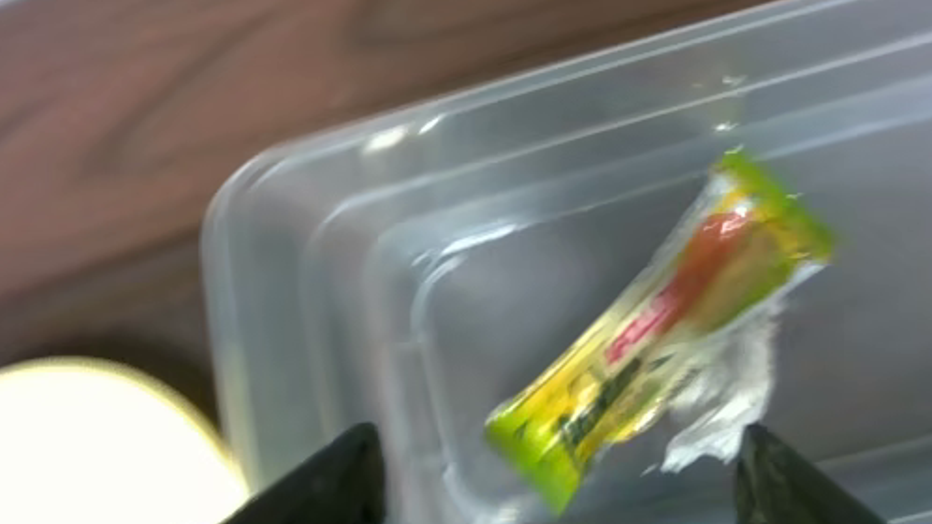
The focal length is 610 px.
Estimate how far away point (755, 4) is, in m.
0.254
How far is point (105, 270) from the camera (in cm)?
26.0
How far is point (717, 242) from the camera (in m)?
0.200
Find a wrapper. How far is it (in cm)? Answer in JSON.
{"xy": [747, 244], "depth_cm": 19.7}
